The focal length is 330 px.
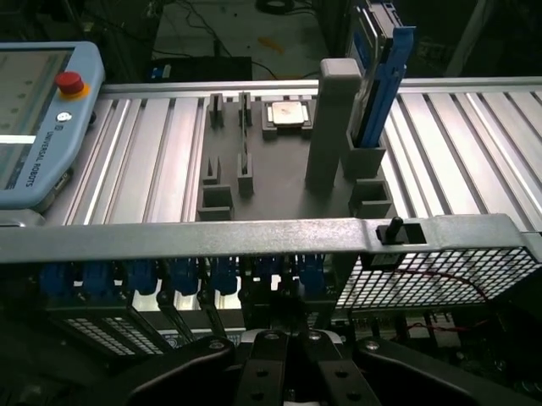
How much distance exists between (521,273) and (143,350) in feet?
0.804

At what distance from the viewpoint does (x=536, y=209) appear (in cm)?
35.7

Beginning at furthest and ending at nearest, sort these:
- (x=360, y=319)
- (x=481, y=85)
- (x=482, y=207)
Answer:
(x=481, y=85)
(x=482, y=207)
(x=360, y=319)

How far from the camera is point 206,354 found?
9.4 centimetres

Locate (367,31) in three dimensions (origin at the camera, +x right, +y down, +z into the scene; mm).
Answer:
(87, -158, 298)

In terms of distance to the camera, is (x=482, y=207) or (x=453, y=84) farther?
(x=453, y=84)

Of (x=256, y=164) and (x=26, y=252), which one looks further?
(x=256, y=164)

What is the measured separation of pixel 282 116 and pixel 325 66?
0.516ft

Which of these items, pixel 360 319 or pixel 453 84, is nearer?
pixel 360 319

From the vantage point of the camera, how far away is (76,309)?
16.1 cm

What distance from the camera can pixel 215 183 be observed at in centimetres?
34.2

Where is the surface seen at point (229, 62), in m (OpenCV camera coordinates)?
(-0.166, -0.598, 1.369)

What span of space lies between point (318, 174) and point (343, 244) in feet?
0.711

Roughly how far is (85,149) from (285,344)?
39.6 cm

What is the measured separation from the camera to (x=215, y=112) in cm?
40.8

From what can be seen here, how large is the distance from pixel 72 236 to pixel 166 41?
2.096 m

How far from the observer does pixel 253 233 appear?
0.137 metres

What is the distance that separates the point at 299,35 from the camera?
6.537 ft

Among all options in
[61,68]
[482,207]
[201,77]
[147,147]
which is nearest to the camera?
[482,207]

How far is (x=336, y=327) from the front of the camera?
24.2 cm

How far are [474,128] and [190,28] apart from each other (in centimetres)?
201.2

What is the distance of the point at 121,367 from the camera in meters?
0.242

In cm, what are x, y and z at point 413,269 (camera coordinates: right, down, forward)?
(7.6, 3.3, 17.5)
